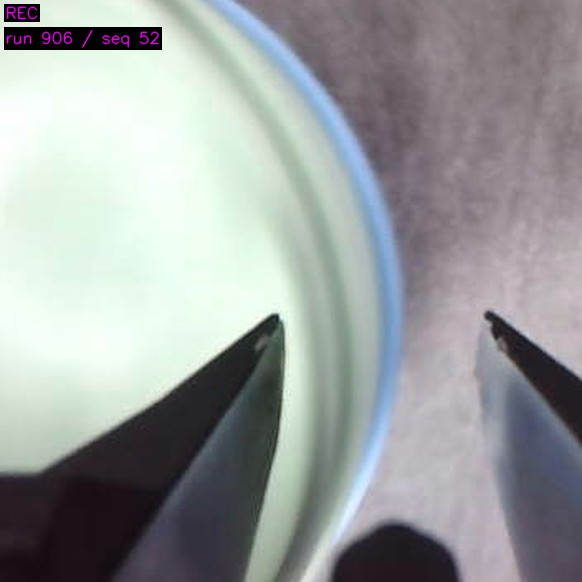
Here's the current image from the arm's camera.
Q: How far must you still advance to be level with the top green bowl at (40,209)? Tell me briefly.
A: Around 55 millimetres forward.
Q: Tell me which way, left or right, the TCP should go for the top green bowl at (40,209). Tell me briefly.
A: Should be left.
